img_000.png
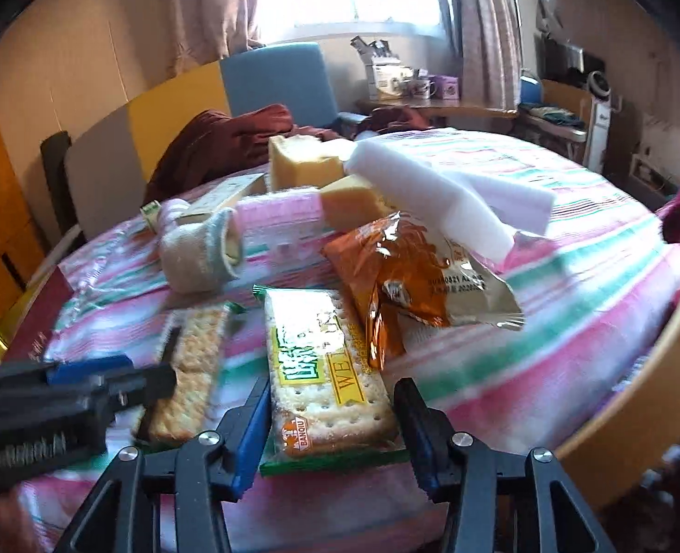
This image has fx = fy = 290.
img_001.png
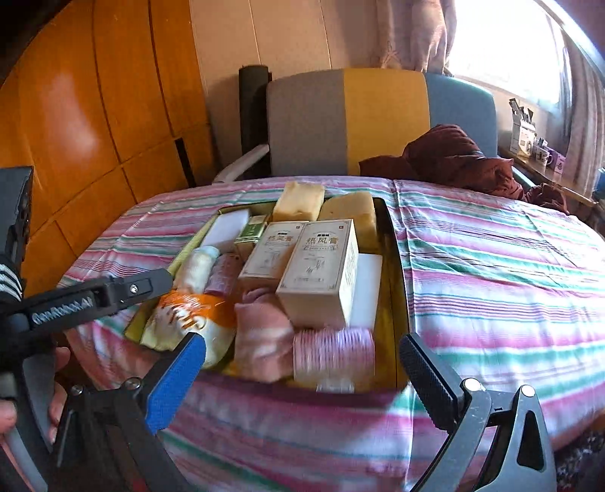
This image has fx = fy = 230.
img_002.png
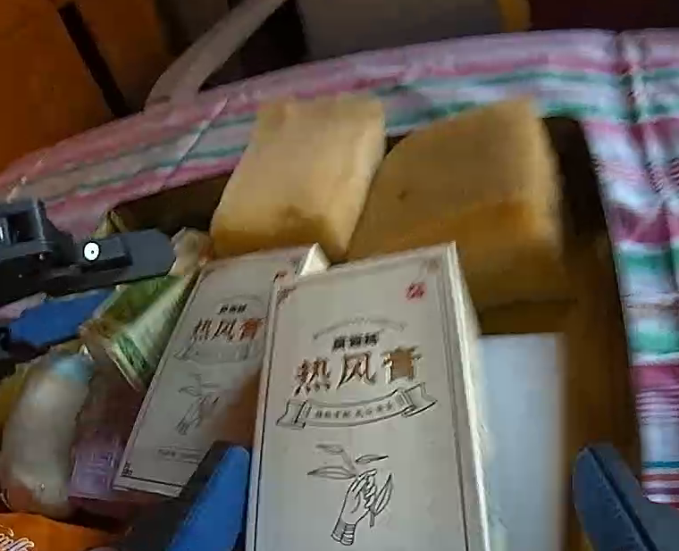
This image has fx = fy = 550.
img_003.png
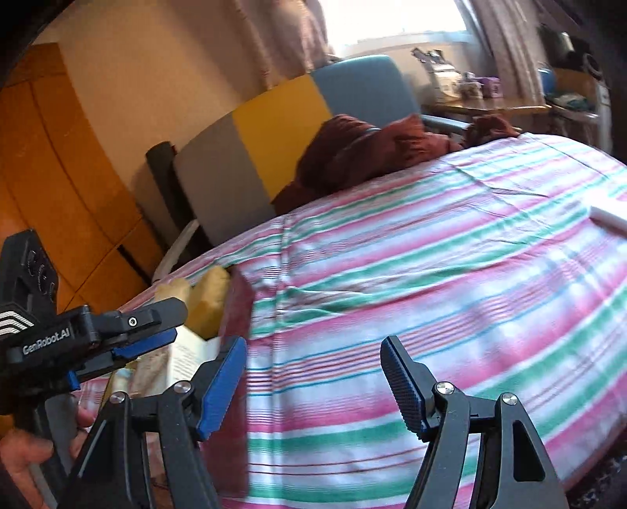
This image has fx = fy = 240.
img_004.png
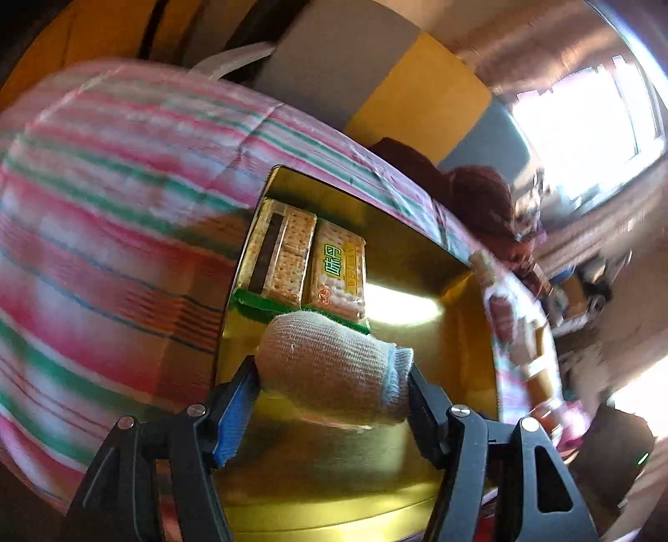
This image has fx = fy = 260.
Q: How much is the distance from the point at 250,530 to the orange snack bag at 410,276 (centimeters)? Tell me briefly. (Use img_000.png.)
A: About 13cm.
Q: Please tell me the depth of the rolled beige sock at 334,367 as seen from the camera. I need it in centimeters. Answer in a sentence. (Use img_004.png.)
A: It's about 10cm away.
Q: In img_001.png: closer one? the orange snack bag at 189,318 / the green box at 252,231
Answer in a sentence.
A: The orange snack bag is nearer the lens.
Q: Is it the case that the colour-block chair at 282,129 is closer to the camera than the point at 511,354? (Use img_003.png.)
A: no
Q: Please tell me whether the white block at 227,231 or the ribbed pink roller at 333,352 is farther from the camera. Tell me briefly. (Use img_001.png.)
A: the white block
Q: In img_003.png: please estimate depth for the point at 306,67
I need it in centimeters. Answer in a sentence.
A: It's 77cm away.
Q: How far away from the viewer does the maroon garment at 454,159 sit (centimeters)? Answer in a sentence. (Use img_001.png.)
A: The camera is 41cm from the maroon garment at 454,159.
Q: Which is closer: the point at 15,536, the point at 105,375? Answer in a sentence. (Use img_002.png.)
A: That would be the point at 15,536.
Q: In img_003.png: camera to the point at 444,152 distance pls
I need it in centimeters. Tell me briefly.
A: 43cm.
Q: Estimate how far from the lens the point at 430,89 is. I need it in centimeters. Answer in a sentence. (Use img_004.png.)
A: The point at 430,89 sits about 63cm away.
